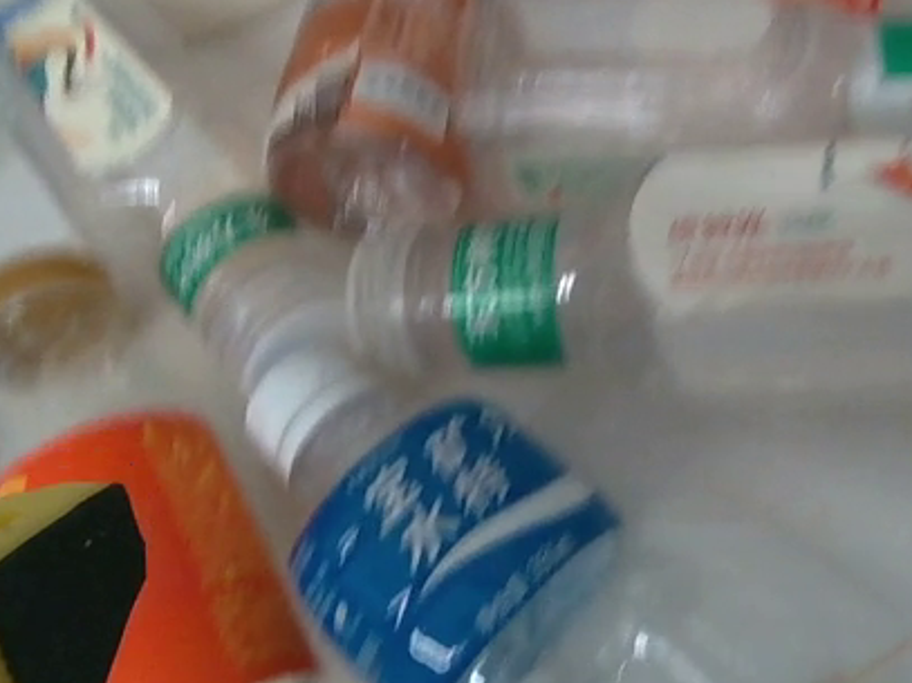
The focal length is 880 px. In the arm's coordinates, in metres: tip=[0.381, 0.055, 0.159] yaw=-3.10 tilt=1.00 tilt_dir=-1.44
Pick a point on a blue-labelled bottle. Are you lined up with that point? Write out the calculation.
Blue-labelled bottle: at (435, 551)
Going straight down, the gripper lands at: (644, 639)
Offset right in the picture: about -0.039 m
Offset up in the picture: about 0.013 m
Picture right, in the arm's axes = (cos(yaw), sin(yaw)) = (cos(-3.10), sin(-3.10)) = (-0.999, -0.042)
Picture up, in the arm's axes = (-sin(yaw), cos(yaw)) = (0.042, -0.999)
Move = offset right * picture right + offset up * picture up = -0.039 * (-0.999, -0.042) + 0.013 * (0.042, -0.999) = (0.040, -0.011) m
Target = tip + move = (0.381, 0.055) + (0.040, -0.011) = (0.421, 0.044) m
Distance to move = sqrt(0.040^2 + (-0.011)^2) = 0.041 m
Lined up (within 0.02 m)? 0.041 >= 0.02, so no
